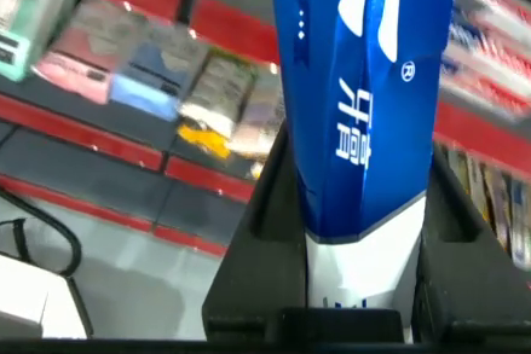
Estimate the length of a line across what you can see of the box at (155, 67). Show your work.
Physical span ≈ 11.0 cm
Endpoints: (132, 55), (190, 85)
Apparent span = √((190 - 132)² + (85 - 55)²) = 65 px
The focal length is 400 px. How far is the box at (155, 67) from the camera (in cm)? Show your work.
Depth = focal length · physical span / apparent span = 400 · 11.0 / 65 = 67.7 cm
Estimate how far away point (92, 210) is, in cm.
100.7
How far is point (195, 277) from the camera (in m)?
1.051
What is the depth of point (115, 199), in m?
1.005
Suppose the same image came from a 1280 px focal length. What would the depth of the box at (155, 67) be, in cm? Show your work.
Depth = focal length · physical span / apparent span = 1280 · 11.0 / 65 = 216.6 cm
